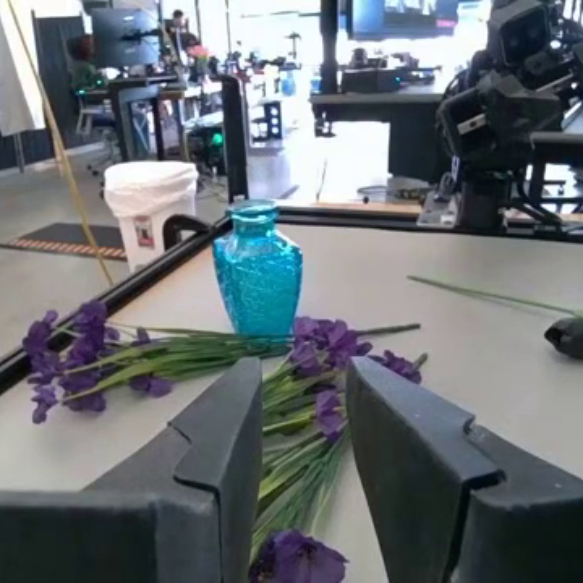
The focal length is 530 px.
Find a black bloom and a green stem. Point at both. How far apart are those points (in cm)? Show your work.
Black bloom: pixel (577, 334), depth ~ 42.6 cm
Green stem: pixel (433, 282), depth ~ 58.5 cm
Gap in the image plane ~ 8.0 cm
Depth gap = 58.5 - 42.6 = 15.9 cm
Distance = sqrt(gap in the image plane**2 + depth gap**2) = sqrt(8.0**2 + 15.9**2) = 17.8 cm
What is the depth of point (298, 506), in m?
0.298
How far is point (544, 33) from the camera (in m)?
0.500
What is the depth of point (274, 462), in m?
0.329
